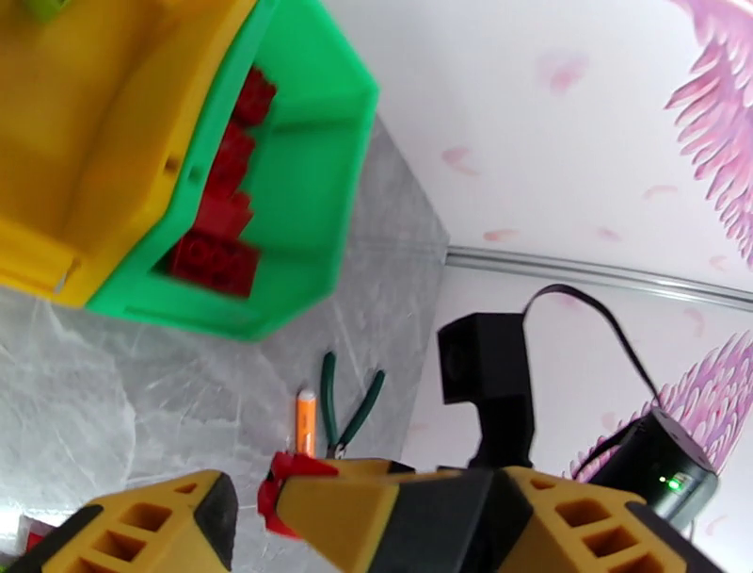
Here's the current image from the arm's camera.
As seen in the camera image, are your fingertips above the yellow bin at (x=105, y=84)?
No.
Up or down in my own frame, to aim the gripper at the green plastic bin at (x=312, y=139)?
Up.
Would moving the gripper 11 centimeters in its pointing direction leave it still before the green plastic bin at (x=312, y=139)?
Yes.
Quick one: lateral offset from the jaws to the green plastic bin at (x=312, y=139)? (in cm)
Left: 3.6 centimeters.
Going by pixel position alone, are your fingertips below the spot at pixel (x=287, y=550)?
No.
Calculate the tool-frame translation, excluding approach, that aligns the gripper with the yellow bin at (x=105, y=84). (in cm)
Left: 13.1 centimeters and up: 11.3 centimeters.
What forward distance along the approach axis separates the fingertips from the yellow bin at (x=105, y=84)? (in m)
0.115 meters.
